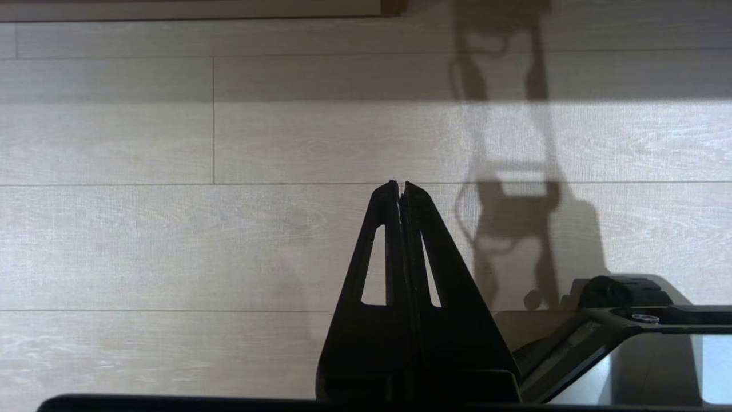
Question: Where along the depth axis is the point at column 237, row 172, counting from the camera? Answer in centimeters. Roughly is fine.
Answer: 57

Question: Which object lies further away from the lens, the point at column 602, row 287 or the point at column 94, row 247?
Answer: point at column 94, row 247

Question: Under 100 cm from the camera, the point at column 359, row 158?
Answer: Yes

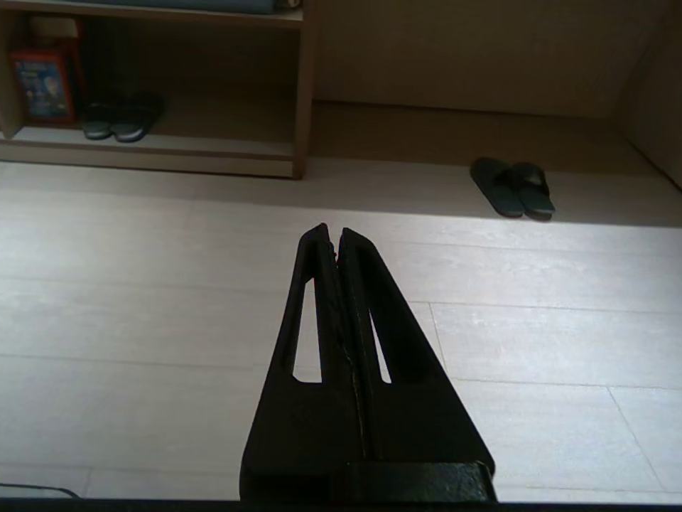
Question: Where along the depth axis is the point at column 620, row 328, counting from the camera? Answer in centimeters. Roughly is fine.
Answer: 105

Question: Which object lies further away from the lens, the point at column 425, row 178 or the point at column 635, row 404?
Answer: point at column 425, row 178

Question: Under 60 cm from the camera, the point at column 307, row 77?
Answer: No

